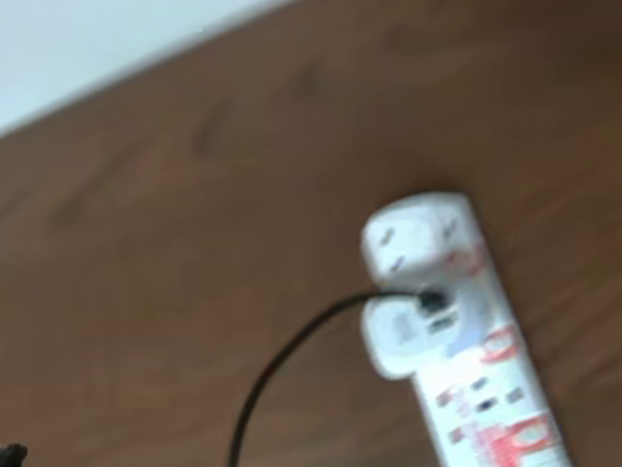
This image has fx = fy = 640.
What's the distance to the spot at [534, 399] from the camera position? Around 368 mm
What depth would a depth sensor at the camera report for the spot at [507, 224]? Around 417 mm
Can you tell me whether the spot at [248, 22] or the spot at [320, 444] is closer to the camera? The spot at [320, 444]
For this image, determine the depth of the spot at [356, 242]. Around 448 mm
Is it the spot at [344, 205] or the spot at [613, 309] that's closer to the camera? The spot at [613, 309]
